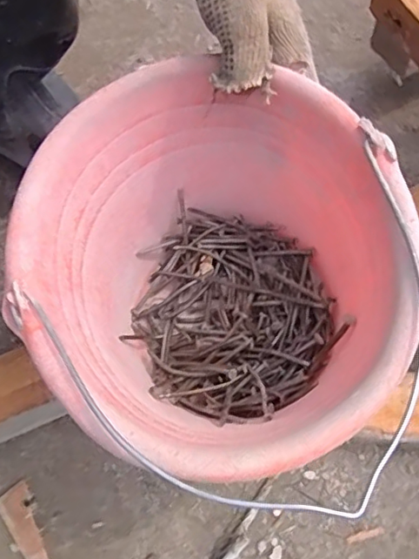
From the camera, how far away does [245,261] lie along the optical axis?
0.444m

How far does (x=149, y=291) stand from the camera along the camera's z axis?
46.1cm

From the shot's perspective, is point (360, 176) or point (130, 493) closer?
point (360, 176)

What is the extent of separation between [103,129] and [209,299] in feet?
0.509

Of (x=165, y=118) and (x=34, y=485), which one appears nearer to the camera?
(x=165, y=118)

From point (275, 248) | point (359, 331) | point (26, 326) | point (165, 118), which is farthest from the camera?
point (275, 248)

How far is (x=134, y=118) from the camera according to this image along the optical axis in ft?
1.255

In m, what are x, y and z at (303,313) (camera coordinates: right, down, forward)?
(0.071, 0.024, 0.413)

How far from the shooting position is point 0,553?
46.7 cm

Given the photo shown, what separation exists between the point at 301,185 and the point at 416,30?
147mm

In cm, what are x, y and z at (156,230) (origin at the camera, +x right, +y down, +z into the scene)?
(-4.3, -4.1, 45.0)

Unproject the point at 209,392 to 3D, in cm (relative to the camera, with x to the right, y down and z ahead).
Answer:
(0.0, 8.1, 40.6)

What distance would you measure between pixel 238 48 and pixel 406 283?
167 mm

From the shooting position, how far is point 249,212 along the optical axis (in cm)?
45.4

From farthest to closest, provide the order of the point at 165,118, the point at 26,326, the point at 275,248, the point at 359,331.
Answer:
the point at 275,248 → the point at 165,118 → the point at 359,331 → the point at 26,326

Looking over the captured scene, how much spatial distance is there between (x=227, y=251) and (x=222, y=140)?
9.1cm

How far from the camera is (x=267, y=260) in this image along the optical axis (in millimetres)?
451

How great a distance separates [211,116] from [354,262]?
142mm

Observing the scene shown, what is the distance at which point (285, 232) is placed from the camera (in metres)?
0.452

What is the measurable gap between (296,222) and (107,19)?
41.8cm

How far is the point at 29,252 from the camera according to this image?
12.28 inches

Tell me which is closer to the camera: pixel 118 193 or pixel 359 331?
pixel 359 331

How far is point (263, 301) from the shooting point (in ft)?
1.396
